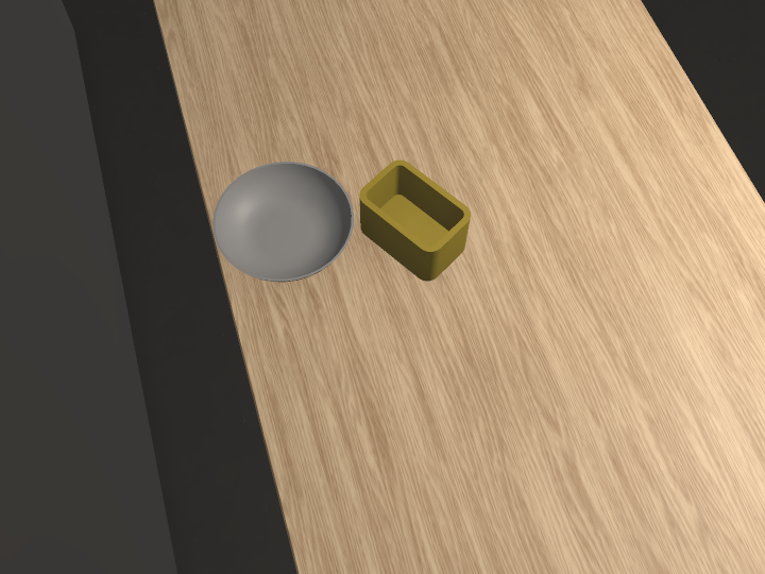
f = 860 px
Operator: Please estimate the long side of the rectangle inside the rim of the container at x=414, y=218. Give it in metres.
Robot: about 0.109 m
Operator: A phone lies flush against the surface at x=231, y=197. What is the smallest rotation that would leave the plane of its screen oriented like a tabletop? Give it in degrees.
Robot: about 58°
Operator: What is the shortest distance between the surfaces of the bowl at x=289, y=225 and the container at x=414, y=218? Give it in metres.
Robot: about 0.008 m
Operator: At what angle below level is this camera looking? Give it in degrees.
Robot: about 62°
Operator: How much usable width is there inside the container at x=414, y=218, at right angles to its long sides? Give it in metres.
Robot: about 0.065 m
